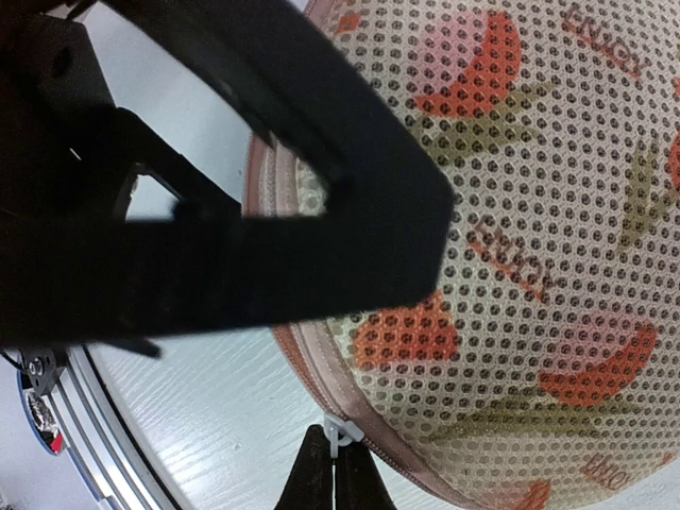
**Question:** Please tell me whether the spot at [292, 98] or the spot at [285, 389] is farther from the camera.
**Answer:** spot at [285, 389]

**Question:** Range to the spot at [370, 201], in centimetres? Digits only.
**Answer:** 3.9

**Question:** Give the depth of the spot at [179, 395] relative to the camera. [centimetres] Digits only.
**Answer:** 18.0

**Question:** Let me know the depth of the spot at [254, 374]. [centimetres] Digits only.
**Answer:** 16.2

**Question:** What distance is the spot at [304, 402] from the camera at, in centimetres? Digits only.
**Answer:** 15.2

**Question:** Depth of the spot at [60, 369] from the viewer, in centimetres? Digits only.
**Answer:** 20.9

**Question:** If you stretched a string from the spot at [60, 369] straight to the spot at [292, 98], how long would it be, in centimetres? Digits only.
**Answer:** 28.2

